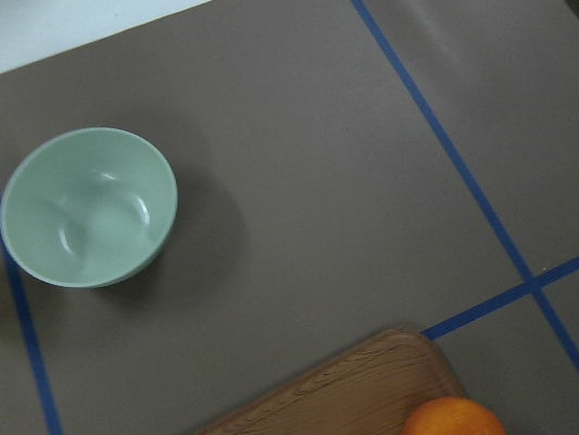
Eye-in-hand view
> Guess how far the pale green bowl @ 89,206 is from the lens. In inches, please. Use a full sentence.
The camera is separated from the pale green bowl @ 89,206 by 17.3 in.
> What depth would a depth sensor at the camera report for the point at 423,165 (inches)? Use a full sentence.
The camera is separated from the point at 423,165 by 18.7 in.
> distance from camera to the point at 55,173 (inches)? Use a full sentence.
The point at 55,173 lies at roughly 16.6 in from the camera.
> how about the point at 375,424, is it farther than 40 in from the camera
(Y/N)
N
